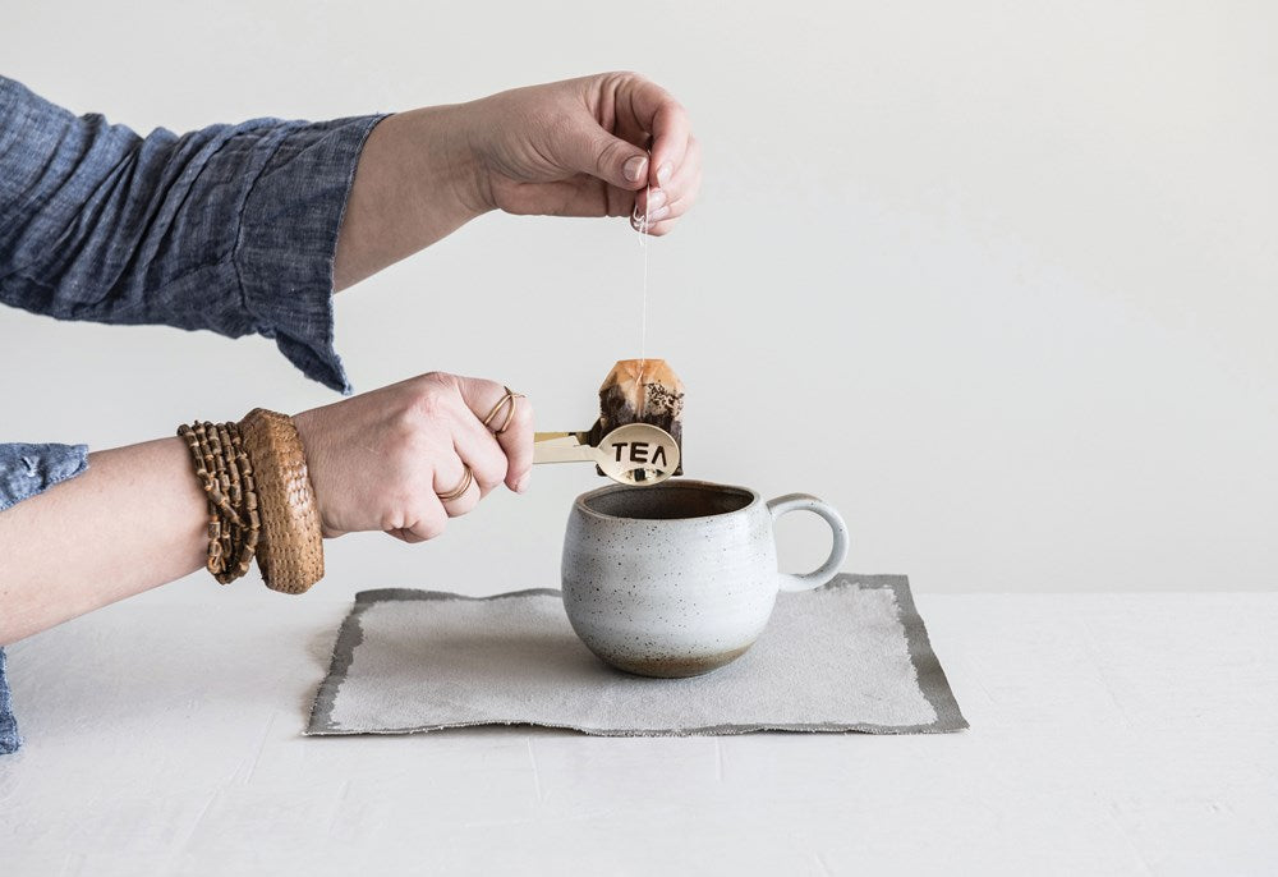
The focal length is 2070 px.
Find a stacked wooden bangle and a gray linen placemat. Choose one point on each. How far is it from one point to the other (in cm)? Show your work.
Stacked wooden bangle: pixel (258, 500), depth ~ 88.7 cm
Gray linen placemat: pixel (573, 688), depth ~ 96.3 cm
Gap in the image plane ~ 16.0 cm
Depth gap = 96.3 - 88.7 = 7.6 cm
Straight-line distance = sqrt(gap in the image plane**2 + depth gap**2) = sqrt(16.0**2 + 7.6**2) = 17.7 cm
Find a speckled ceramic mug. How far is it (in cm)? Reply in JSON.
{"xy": [679, 572], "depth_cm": 94.2}
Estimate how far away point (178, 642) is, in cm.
103.7
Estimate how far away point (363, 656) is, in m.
1.008
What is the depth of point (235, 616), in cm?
107.3
